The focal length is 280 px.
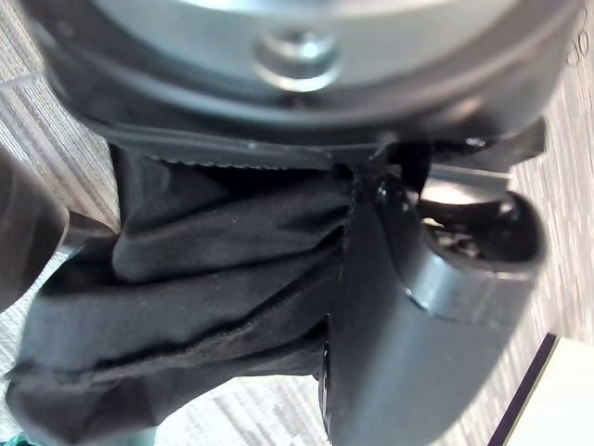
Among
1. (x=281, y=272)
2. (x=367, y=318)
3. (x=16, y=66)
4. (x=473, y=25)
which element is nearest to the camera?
(x=473, y=25)

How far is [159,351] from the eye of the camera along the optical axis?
94 mm

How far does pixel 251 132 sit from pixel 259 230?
0.125ft

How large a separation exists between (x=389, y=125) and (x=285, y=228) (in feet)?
0.145

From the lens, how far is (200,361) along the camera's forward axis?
0.100 meters

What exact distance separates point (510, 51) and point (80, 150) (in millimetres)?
635

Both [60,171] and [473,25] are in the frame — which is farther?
[60,171]

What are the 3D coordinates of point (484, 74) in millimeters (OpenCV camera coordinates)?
(26, -24, 41)

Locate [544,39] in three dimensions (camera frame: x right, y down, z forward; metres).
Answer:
(0.032, -0.027, 0.037)

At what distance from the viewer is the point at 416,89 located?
0.146 feet

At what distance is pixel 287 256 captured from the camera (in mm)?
88

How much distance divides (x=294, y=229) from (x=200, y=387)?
0.247ft

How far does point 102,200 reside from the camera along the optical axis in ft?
1.688

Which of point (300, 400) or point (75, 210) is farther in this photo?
point (300, 400)

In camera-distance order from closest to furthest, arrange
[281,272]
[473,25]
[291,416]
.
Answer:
1. [473,25]
2. [281,272]
3. [291,416]

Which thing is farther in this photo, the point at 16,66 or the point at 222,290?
the point at 16,66

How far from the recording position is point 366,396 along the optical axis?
0.061m

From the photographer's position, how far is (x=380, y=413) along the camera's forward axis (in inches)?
2.41

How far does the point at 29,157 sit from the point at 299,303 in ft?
1.992

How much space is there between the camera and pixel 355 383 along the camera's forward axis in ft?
0.208

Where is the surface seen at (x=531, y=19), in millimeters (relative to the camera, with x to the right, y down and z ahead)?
(30, -29, 36)

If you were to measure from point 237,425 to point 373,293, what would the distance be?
0.849m

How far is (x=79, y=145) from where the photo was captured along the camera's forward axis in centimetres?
48.5
